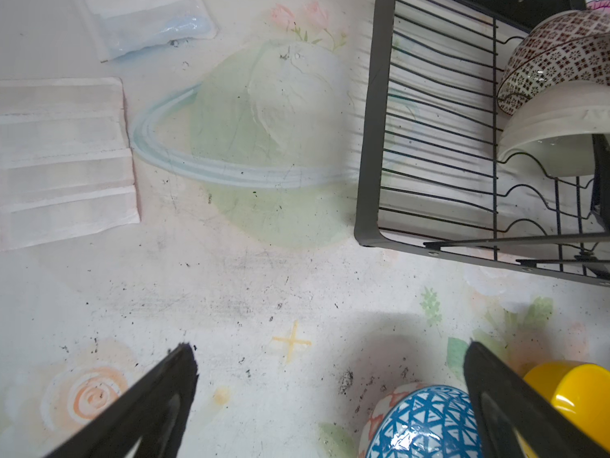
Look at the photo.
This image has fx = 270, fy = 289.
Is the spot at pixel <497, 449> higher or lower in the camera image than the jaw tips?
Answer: The spot at pixel <497, 449> is lower in the camera image.
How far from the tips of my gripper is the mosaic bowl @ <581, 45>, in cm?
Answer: Close to 32.3 centimetres.
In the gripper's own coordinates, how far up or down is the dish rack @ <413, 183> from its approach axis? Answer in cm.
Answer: It's 2.3 centimetres down in the gripper's frame.
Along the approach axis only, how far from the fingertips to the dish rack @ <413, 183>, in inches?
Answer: 8.0 inches in the pointing direction.
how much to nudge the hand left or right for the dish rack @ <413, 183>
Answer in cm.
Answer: I'd say 8.9 centimetres right.
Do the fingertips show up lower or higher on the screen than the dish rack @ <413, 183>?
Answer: The fingertips are lower in the 2D image.
